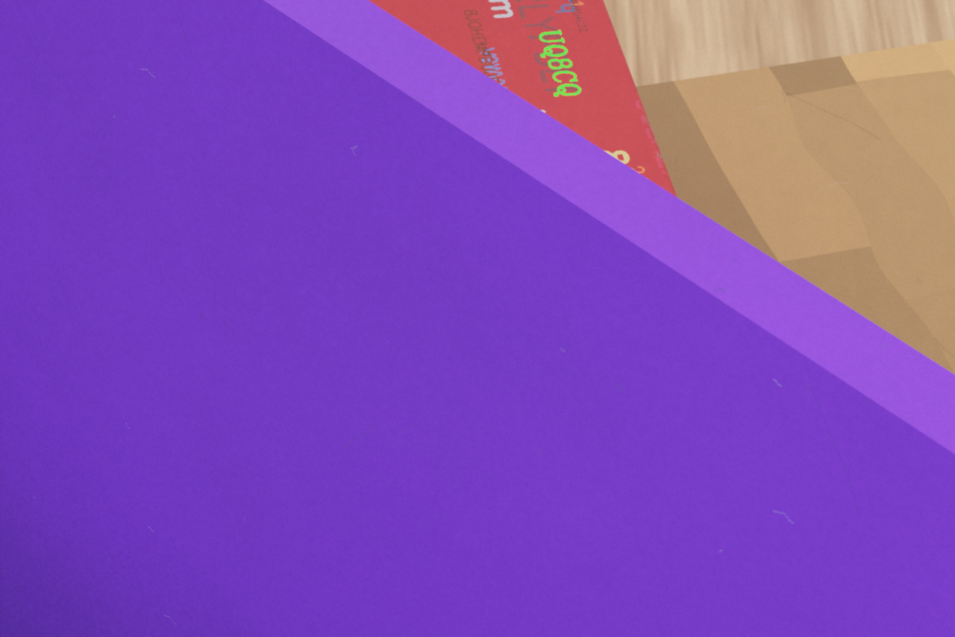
Given point 803,183 and point 953,444, return the one farther from the camera.
A: point 803,183
B: point 953,444
Answer: A
Estimate the distance that separates point 368,229 and point 930,500.
A: 6.4 cm
B: 23.3 cm
C: 12.2 cm
Answer: A
Camera-to-point 124,283 range?
A: 14.3 cm
B: 28.8 cm
Answer: B
how much deeper in the frame is point 368,229 than point 930,500
A: 6.5 cm
B: 3.9 cm
C: 10.8 cm
Answer: B
I'd like the distance from the camera to point 198,565.
A: 7.7 cm
B: 30.7 cm
C: 61.4 cm
D: 15.3 cm
Answer: B
If you measured straight from point 953,444 to point 40,562 with a ruler, what would you get?
A: 8.8 cm
B: 16.2 cm
C: 29.8 cm
D: 54.9 cm
Answer: B
